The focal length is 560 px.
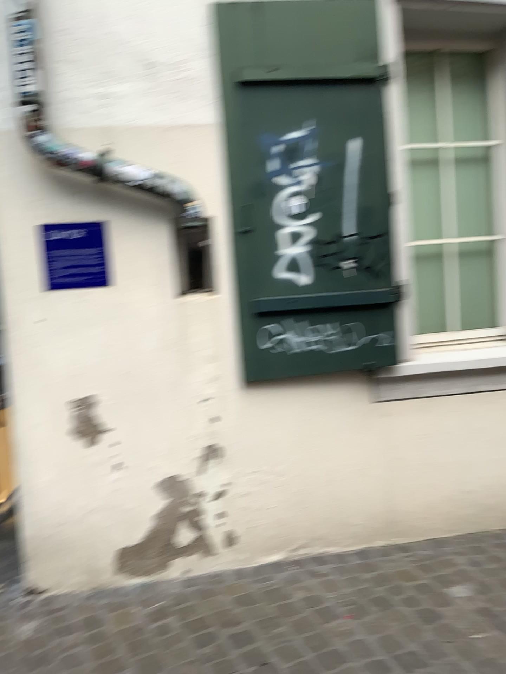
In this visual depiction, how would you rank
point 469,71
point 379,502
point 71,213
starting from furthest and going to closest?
point 469,71 → point 379,502 → point 71,213

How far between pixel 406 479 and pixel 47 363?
1763 millimetres

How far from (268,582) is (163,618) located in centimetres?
48

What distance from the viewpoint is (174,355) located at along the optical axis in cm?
251

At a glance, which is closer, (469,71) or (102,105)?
(102,105)

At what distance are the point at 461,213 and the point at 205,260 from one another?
1505mm

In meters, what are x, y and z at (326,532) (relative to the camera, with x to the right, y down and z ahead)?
(0.36, 0.97, 2.69)

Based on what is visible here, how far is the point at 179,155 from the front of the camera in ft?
8.09

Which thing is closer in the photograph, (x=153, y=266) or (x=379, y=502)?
(x=153, y=266)

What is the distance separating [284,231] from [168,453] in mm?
1117

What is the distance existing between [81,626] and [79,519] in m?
0.44

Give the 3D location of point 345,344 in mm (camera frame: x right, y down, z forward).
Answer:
(427, 70, 2580)

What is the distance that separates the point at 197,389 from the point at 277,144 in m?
1.14

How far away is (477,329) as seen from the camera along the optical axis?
3160 mm

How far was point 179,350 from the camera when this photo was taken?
251cm

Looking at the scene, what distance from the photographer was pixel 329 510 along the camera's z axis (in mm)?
2688

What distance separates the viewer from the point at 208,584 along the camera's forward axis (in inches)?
96.3

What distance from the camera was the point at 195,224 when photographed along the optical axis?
2465 mm

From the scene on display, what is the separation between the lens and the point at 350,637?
6.68 ft

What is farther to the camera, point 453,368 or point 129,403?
point 453,368

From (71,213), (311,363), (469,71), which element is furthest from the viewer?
(469,71)

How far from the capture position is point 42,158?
2.36 m

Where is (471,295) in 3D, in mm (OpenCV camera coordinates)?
(1223, -193, 3133)
